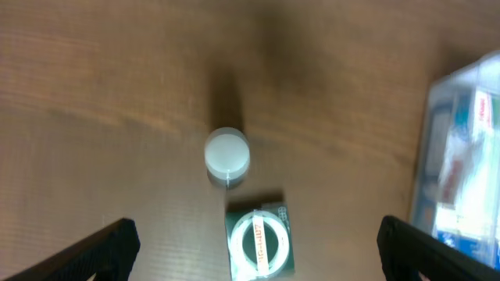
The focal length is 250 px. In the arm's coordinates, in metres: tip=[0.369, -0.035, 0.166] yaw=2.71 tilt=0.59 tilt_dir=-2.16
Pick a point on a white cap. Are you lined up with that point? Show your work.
White cap: pixel (226, 144)
Going straight down, the gripper lands at: (233, 192)
Gap right in the image ≈ -0.008 m
Gap up in the image ≈ 0.039 m
Image right, in the arm's axes = (cos(yaw), sin(yaw)) = (cos(2.71), sin(2.71)) = (-0.908, 0.418)
Image up, in the arm's axes = (-sin(yaw), cos(yaw)) = (-0.418, -0.908)
Move = gap right * image right + gap up * image up = -0.008 * (-0.908, 0.418) + 0.039 * (-0.418, -0.908) = (-0.009, -0.039) m
Goal = tip + move = (0.369, -0.035) + (-0.009, -0.039) = (0.360, -0.074) m
Distance to move = sqrt((-0.009)^2 + (-0.039)^2) = 0.040 m
Lined up (within 0.02 m)? 0.040 >= 0.02, so no
